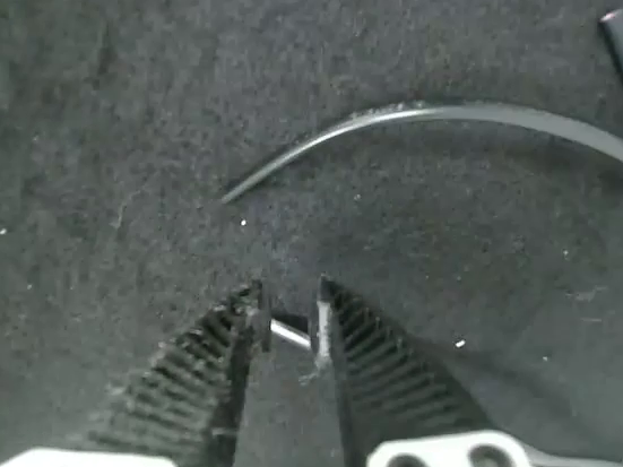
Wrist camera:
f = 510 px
(1) At what distance from the camera does pixel x=250, y=451 appear?
Solution: 17 cm
(2) At what distance from the camera does pixel x=382, y=192 appear?
Solution: 13 cm
(3) At what distance from the camera does pixel x=602, y=244 appear?
Solution: 14 cm
